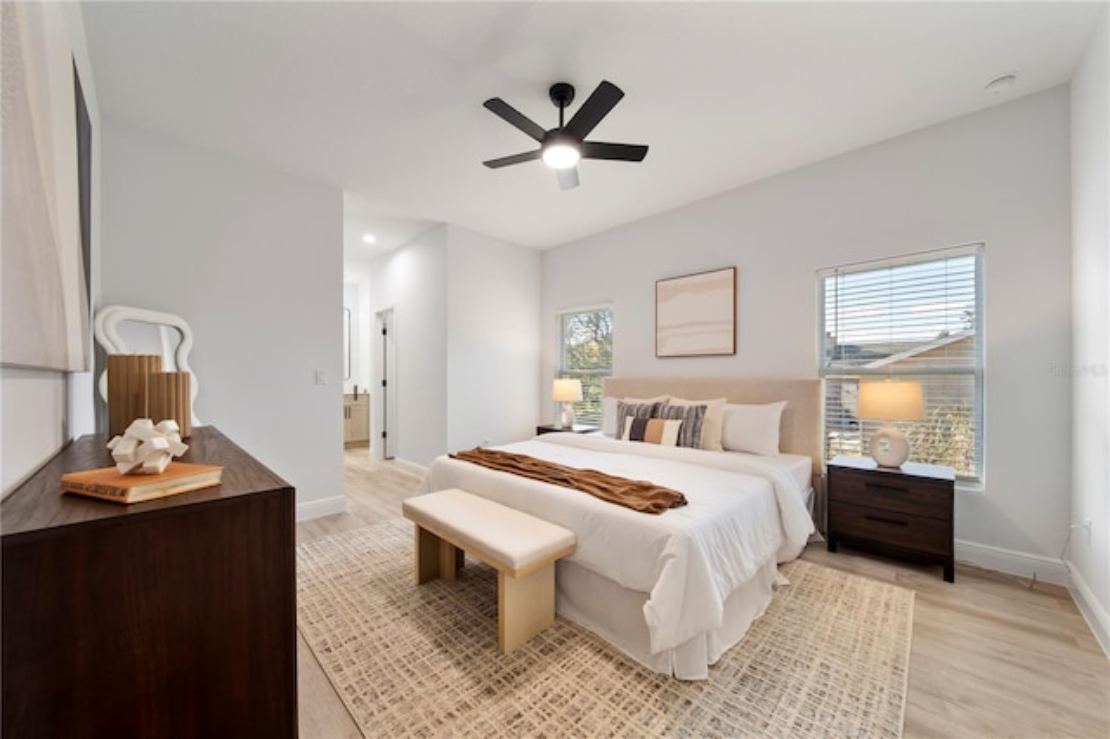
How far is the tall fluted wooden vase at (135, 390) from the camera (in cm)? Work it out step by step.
Edge pixels: (120, 353), (120, 434)
Real size ≈ 30.4 cm
Size in the image = 434 - 353 = 81 px
Focal length ≈ 430 px
Depth = focal length * real size / size in the image = 430 * 30.4 / 81 = 161.4 cm
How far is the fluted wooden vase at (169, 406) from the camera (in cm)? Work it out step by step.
Edge pixels: (181, 371), (181, 437)
Real size ≈ 25.8 cm
Size in the image = 437 - 371 = 66 px
Depth = focal length * real size / size in the image = 430 * 25.8 / 66 = 168.1 cm
